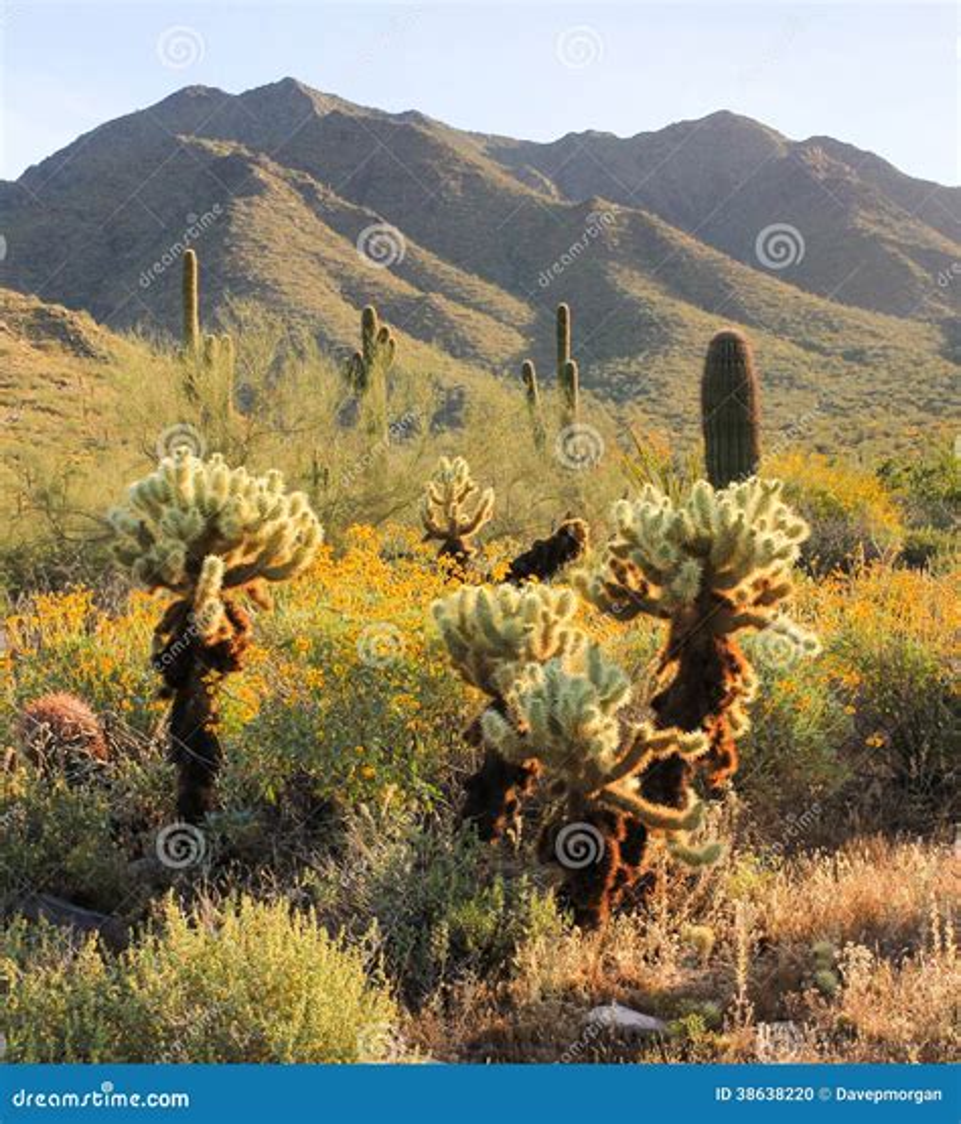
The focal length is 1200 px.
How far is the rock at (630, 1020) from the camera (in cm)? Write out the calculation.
Edge pixels: (586, 1014), (666, 1025)
True size ≈ 30.5 cm
Apparent size = √((666 - 586)² + (1025 - 1014)²) = 81 px
Depth = focal length · true size / apparent size = 1200 · 30.5 / 81 = 451.9 cm
